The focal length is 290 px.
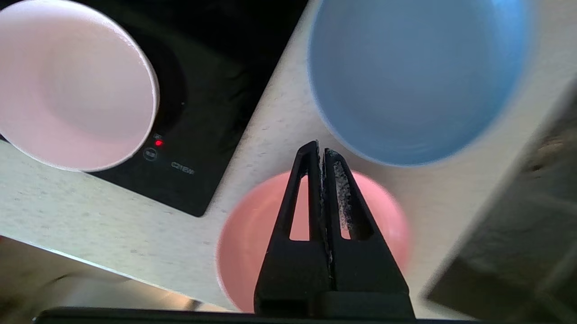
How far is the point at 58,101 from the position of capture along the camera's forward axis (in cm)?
26.6

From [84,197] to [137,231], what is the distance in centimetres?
6.2

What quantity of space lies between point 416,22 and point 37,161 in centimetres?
38.6

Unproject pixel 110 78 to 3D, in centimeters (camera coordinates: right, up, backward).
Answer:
(-16.3, 8.0, -26.3)

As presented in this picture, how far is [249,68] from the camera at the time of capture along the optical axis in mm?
274

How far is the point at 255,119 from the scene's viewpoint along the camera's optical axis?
0.29 metres

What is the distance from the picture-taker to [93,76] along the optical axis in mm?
262

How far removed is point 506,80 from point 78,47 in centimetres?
39.1

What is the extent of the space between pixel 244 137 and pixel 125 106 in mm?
113

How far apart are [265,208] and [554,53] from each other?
33.2 cm

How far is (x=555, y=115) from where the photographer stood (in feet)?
1.04

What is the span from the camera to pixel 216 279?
0.33 metres

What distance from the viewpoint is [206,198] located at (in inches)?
11.95

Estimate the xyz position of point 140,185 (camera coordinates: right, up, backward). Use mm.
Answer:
(-151, -20, -295)

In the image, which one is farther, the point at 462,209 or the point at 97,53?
the point at 462,209

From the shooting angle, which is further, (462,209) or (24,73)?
(462,209)

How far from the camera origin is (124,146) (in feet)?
0.88

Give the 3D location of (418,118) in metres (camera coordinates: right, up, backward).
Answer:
(0.128, 0.047, -0.293)

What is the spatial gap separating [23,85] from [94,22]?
0.303ft

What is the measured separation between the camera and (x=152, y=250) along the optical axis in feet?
1.04
